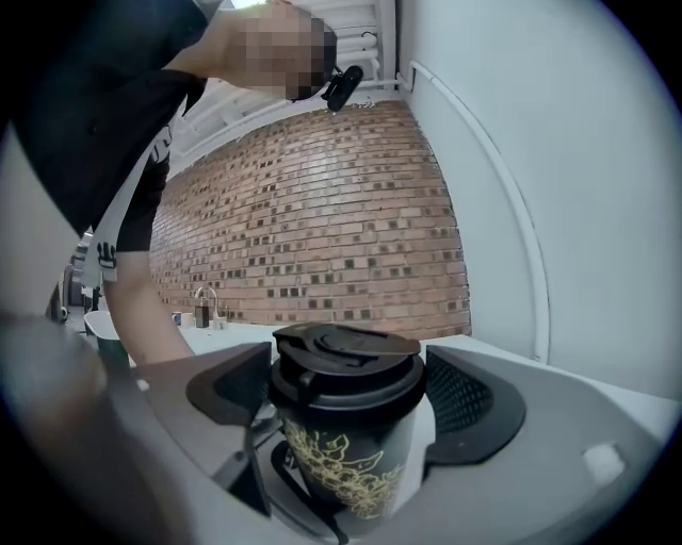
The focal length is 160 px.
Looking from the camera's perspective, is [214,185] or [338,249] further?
[214,185]

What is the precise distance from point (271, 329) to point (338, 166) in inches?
38.27

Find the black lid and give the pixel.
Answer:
[346,356]

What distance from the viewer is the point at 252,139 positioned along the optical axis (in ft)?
3.548

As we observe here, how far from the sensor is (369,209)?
79.6 cm

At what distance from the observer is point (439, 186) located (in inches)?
30.03

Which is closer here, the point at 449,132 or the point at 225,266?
the point at 449,132

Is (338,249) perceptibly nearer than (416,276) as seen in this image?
No

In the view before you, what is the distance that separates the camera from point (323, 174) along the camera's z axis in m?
0.878

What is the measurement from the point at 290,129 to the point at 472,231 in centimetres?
144.0

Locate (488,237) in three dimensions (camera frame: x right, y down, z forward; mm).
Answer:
(551, -108, 492)

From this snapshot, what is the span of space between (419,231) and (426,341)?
1.673 feet

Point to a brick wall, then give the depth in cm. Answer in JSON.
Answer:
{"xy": [320, 214], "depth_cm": 83.2}

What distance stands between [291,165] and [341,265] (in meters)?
0.760

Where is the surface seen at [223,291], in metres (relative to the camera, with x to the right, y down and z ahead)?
(-0.752, 0.156, 0.850)

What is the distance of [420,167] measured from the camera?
798 millimetres

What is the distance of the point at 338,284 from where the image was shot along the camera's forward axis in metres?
0.754

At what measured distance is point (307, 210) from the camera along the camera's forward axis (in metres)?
0.849

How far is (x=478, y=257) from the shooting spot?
0.568 metres
